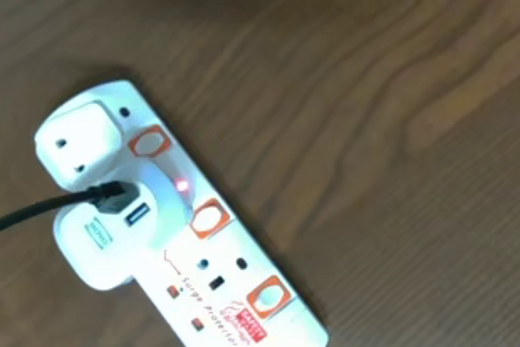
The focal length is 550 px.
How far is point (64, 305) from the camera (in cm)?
33.6
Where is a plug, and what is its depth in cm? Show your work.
Location: (79, 136)
Endpoints: (46, 168), (114, 122)
Size in pixels = sqrt((114 - 46)^2 + (168 - 122)^2) = 82 px
True size: about 4.8 cm
Depth = focal length * true size / size in pixels = 550 * 4.8 / 82 = 32.2 cm
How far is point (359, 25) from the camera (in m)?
0.322
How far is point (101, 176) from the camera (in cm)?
30.6
